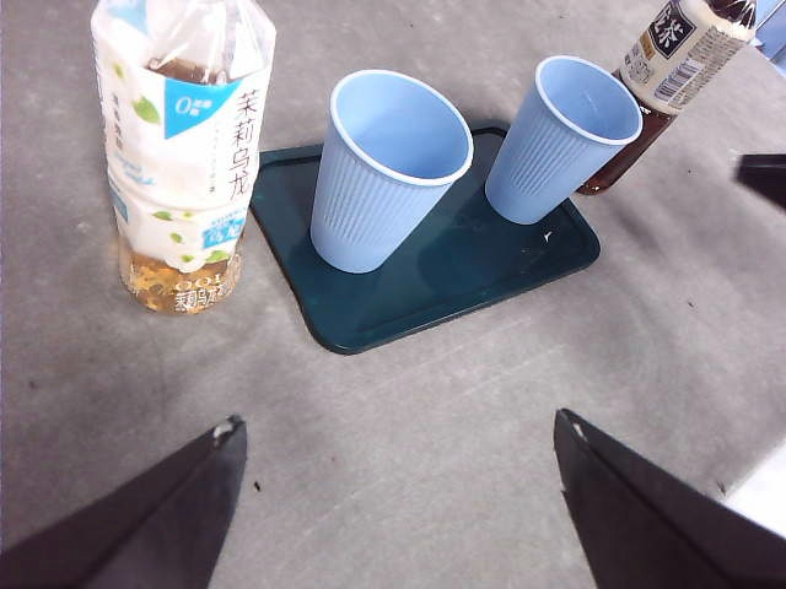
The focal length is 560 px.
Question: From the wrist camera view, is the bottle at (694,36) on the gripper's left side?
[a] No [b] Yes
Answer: a

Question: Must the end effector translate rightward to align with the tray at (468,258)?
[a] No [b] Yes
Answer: b

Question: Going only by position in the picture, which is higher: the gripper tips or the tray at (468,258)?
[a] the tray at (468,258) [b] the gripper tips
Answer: a

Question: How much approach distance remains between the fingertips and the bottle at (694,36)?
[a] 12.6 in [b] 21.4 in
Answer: a

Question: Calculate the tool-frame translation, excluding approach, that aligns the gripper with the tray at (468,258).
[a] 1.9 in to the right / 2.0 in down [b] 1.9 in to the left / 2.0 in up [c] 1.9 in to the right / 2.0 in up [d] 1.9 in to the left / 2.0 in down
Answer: a

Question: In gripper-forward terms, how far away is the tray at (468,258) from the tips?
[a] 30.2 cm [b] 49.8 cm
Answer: a

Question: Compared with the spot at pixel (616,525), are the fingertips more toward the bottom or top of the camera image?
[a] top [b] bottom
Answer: a

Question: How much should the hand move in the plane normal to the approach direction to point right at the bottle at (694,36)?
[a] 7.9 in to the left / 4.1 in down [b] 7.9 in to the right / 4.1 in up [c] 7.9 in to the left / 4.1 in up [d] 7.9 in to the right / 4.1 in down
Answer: b

